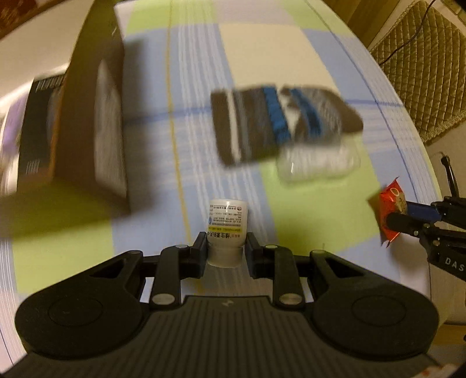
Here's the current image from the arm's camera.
Which one is closer to the lens, the small white bottle or the checked tablecloth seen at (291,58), in this image? Tell me briefly.
Answer:
That would be the small white bottle.
Before I go further, how long is the small white bottle, in centimetres? Round it. Tell me briefly.
Answer:
5 cm, roughly.
Please report the distance between the lens and the striped sock. Give it in centimetres. Round it. Tell me briefly.
Answer:
Roughly 18 cm.
Would a 4 cm slot accommodate the small white bottle widthwise? Write 1 for yes and 0 for no.
Answer:
1
